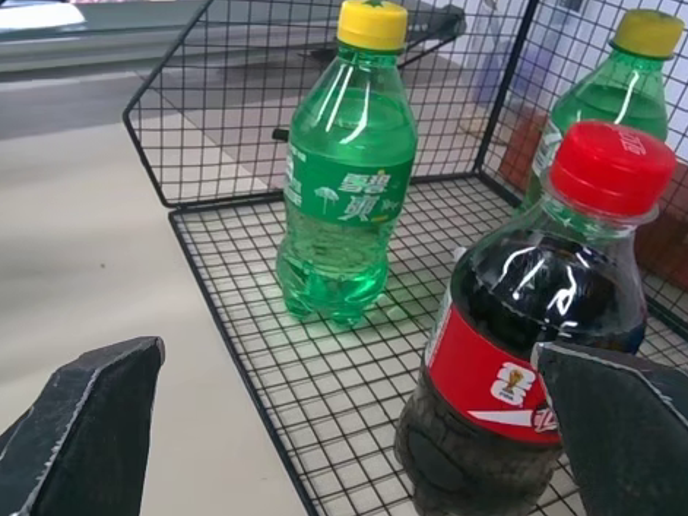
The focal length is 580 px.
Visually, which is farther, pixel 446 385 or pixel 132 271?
pixel 132 271

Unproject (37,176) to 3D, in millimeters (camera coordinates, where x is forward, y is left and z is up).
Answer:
(412, 226, 61)

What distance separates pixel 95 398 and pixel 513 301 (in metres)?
0.14

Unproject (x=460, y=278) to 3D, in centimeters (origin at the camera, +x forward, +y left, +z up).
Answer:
(19.6, -3.9, -0.7)

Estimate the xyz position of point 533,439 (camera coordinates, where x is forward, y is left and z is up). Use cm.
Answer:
(20.3, -6.7, -6.4)

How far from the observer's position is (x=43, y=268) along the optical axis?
1.076 ft

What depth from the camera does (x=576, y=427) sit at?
0.09m

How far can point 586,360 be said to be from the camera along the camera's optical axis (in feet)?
0.30

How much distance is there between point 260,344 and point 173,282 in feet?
0.24

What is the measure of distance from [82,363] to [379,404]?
0.22m

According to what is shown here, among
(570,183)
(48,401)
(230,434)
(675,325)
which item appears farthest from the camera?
(675,325)

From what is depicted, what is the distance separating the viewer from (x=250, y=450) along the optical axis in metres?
0.25

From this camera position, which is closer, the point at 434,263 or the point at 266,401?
the point at 266,401

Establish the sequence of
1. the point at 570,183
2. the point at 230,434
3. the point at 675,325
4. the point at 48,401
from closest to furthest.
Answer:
the point at 48,401
the point at 570,183
the point at 230,434
the point at 675,325

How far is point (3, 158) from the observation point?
42.7 cm

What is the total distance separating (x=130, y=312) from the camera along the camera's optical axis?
0.31 meters

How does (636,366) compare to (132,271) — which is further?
(132,271)

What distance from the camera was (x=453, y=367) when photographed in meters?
0.20

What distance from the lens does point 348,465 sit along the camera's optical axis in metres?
0.25

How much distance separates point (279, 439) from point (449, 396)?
89 mm

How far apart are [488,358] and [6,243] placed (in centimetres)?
30.1

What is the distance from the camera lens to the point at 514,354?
182 mm

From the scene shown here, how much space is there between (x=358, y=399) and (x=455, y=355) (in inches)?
3.77
